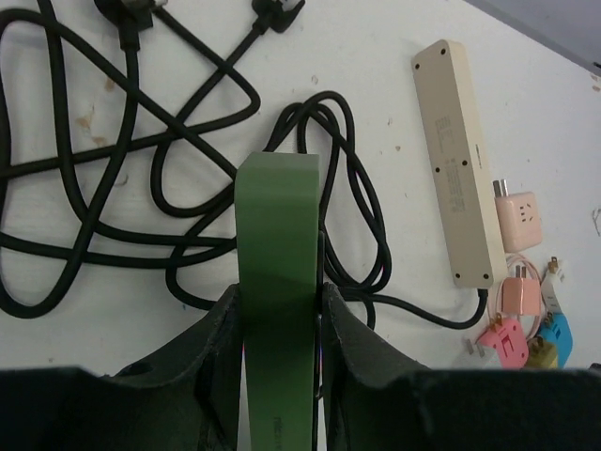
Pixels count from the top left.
Operator: Could you tell me how far apart the surface at (408, 85) and the surface at (473, 227) really are?
Robot: approximately 16.2 cm
Operator: Estimate, in the real 3D scene, the distance from the surface at (250, 59) to the surface at (175, 44).
Robot: approximately 5.8 cm
Operator: Which is nearer to us in this shot, the surface at (307, 420) or the surface at (473, 227)?
Robot: the surface at (307, 420)
Operator: From this vantage point, how far off is the surface at (318, 129)?
Robot: approximately 31.7 cm
Operator: What is the direct line distance between the surface at (275, 346) and the surface at (307, 420)?
Robot: approximately 3.8 cm
